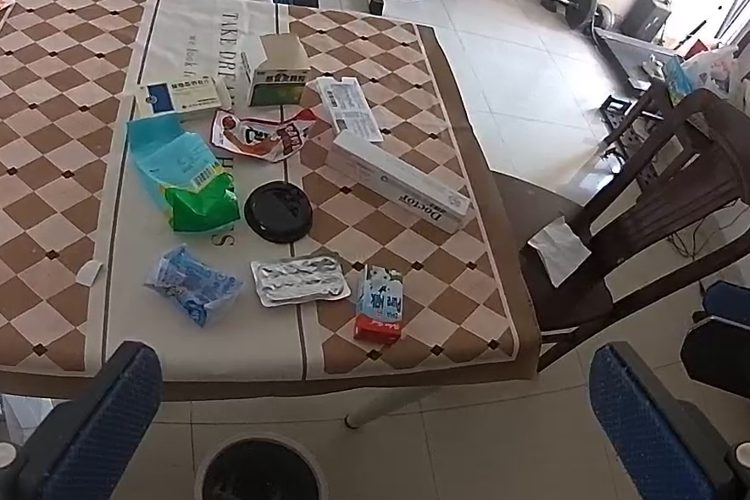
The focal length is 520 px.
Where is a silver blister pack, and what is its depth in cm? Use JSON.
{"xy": [299, 280], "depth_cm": 61.9}
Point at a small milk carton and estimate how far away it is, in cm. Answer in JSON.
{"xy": [380, 304], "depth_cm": 60.4}
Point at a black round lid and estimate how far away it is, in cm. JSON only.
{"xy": [278, 211], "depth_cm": 66.2}
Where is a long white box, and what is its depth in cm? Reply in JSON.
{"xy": [401, 177], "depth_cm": 72.1}
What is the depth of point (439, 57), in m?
1.006
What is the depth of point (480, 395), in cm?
138.3
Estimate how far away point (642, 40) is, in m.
3.258
